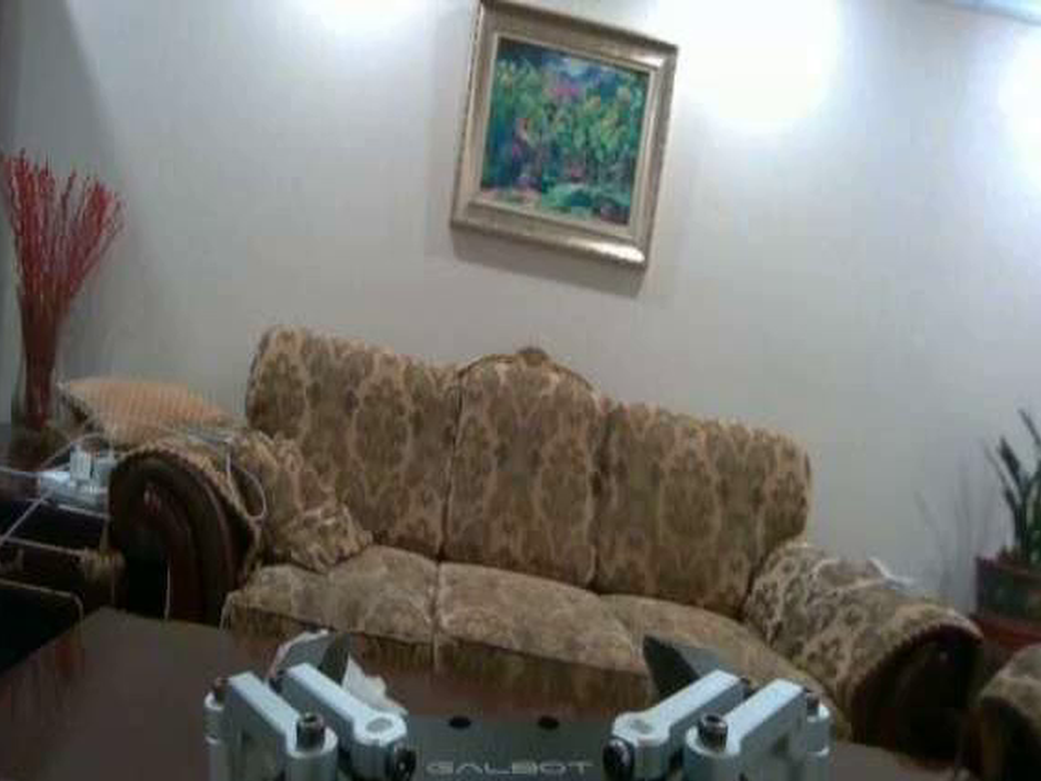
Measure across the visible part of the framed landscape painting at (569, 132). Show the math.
Actual size ≈ 75.9 cm
Endpoints: (465, 117), (662, 147)
Apparent size = √((662 − 465)² + (147 − 117)²) = 199 px
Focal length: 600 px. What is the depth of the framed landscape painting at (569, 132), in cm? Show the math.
Distance = focal length × actual size ÷ apparent size = 600 × 75.9 ÷ 199 = 228.8 cm
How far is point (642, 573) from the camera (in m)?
2.04
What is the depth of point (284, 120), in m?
2.28
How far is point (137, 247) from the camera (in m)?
2.30
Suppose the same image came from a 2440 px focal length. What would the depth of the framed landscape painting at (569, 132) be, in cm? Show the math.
Distance = focal length × actual size ÷ apparent size = 2440 × 75.9 ÷ 199 = 930.6 cm
